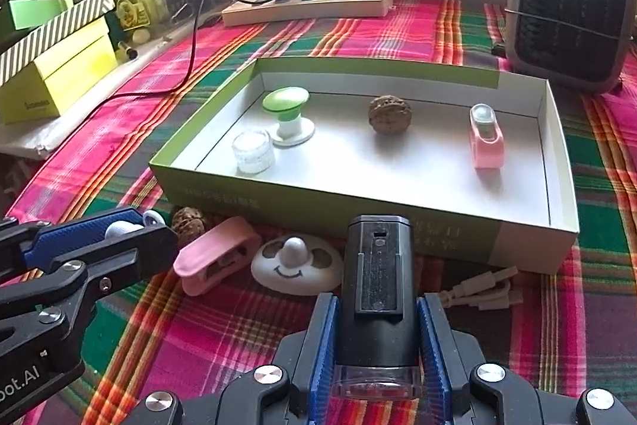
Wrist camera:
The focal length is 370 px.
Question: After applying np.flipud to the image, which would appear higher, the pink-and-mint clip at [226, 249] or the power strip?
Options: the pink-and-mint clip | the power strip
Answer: the pink-and-mint clip

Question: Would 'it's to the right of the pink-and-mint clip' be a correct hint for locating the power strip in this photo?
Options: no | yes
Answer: yes

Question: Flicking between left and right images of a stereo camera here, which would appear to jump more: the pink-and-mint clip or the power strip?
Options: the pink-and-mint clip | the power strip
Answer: the pink-and-mint clip

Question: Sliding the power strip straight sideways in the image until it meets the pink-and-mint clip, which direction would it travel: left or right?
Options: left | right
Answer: left

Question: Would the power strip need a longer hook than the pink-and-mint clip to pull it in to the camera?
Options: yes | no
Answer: yes

